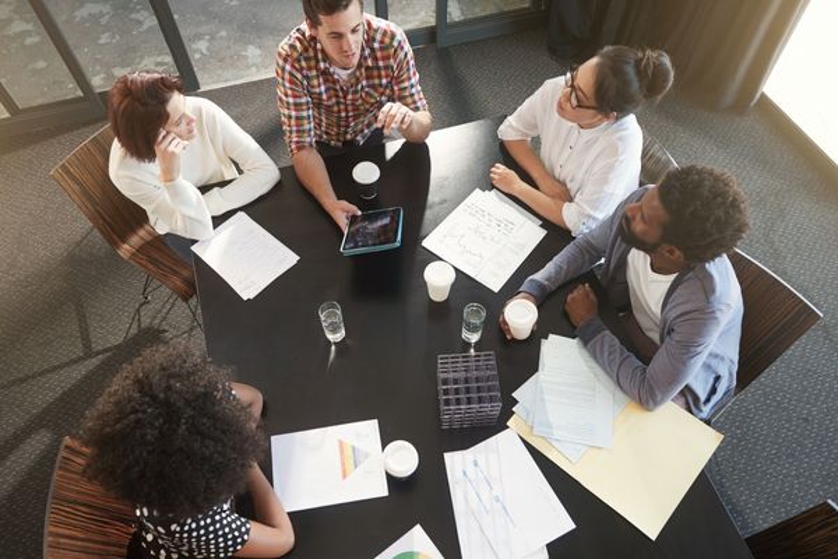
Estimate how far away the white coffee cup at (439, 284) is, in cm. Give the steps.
Edge pixels: (439, 260), (439, 302)
True span ≈ 12.2 cm
Apparent span = 302 - 260 = 42 px
Focal length ≈ 550 px
Depth = focal length × true span / apparent span = 550 × 12.2 / 42 = 159.8 cm
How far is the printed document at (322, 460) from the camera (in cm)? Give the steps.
Edge pixels: (272, 478), (383, 459)
True span ≈ 27.8 cm
Apparent span = √((383 - 272)² + (478 - 459)²) = 113 px
Depth = focal length × true span / apparent span = 550 × 27.8 / 113 = 135.3 cm
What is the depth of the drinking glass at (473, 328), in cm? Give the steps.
Edge pixels: (476, 302), (471, 348)
True span ≈ 12.8 cm
Apparent span = √((476 - 471)² + (348 - 302)²) = 46 px
Depth = focal length × true span / apparent span = 550 × 12.8 / 46 = 153.0 cm
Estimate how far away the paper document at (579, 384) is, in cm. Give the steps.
Edge pixels: (575, 339), (575, 443)
True span ≈ 27.3 cm
Apparent span = 443 - 339 = 104 px
Depth = focal length × true span / apparent span = 550 × 27.3 / 104 = 144.4 cm
